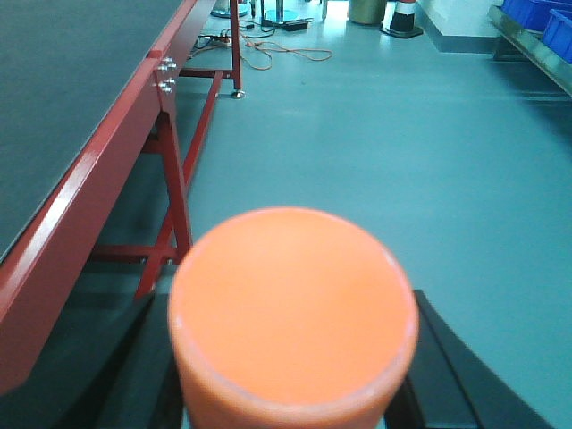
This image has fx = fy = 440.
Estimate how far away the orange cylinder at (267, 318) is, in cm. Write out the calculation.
Physical size ≈ 4.8 cm
Opposite edges: (168, 318), (418, 318)
Size in pixels = 418 - 168 = 250 px
Distance from the camera = focal length × physical size / size in pixels = 440 × 4.8 / 250 = 8.4 cm
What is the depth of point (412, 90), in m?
2.725
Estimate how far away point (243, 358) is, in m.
0.078
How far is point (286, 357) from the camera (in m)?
0.078
